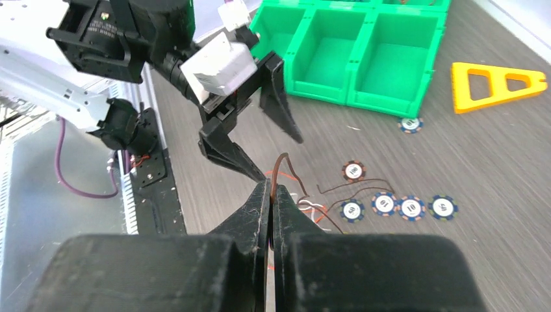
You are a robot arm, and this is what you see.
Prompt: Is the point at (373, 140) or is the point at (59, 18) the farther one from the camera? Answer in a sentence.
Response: The point at (373, 140) is more distant.

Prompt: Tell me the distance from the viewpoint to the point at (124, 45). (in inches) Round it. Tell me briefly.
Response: 12 inches or so.

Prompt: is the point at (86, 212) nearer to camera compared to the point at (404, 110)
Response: Nope

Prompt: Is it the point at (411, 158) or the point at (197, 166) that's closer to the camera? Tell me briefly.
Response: The point at (411, 158), by the look of it.

